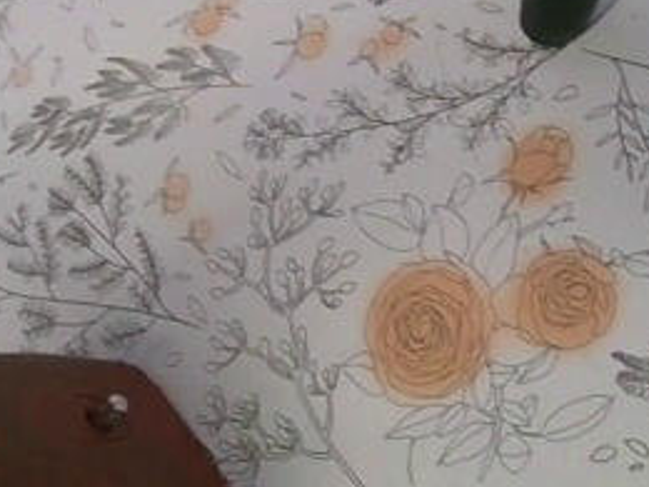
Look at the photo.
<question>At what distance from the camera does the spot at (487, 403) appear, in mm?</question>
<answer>290mm</answer>
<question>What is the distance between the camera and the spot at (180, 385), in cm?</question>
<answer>34.3cm</answer>
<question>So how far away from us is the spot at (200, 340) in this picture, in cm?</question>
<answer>34.3cm</answer>
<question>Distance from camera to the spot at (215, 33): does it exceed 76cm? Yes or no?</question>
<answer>no</answer>
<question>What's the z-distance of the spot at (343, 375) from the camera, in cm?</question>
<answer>31.4cm</answer>
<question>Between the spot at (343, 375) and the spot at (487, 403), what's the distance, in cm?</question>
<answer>4.5cm</answer>
